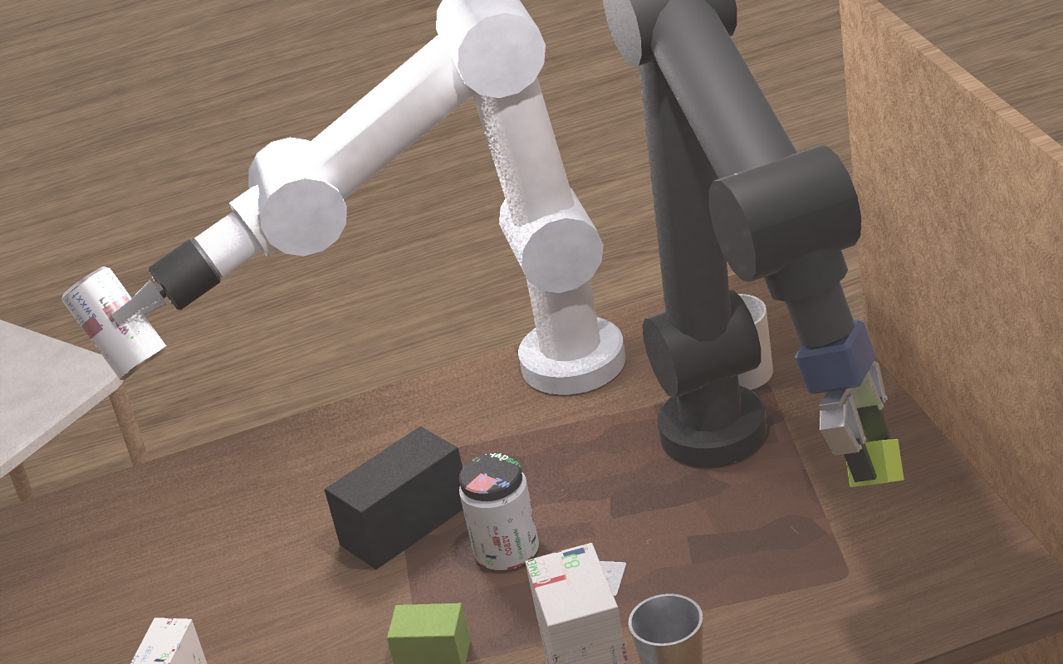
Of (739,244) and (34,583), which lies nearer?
(739,244)

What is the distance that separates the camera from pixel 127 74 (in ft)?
16.707

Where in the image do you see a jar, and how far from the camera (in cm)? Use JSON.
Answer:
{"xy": [498, 511], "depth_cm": 212.3}

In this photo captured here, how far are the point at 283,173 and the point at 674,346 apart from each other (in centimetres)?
49.6

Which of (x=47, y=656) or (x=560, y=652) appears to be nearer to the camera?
(x=560, y=652)

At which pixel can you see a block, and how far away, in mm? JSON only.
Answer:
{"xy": [428, 634], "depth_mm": 2028}

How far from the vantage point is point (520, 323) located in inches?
151.25

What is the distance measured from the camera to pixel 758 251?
1715 mm

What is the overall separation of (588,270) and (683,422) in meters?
0.219

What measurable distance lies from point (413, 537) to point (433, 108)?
0.489 m

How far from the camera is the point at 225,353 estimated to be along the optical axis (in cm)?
392.1

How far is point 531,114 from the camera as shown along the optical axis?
2240 mm

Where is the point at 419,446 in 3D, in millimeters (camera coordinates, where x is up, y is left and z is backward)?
(-132, 128, -2247)

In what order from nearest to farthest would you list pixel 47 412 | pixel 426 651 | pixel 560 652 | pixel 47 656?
pixel 560 652
pixel 426 651
pixel 47 656
pixel 47 412

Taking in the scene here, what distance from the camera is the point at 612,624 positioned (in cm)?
185.9

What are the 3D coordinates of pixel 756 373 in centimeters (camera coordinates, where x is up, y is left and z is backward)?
(-5.0, -27.2, -237.0)

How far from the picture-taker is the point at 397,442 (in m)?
2.261

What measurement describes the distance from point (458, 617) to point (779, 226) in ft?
1.937

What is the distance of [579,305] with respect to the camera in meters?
2.392
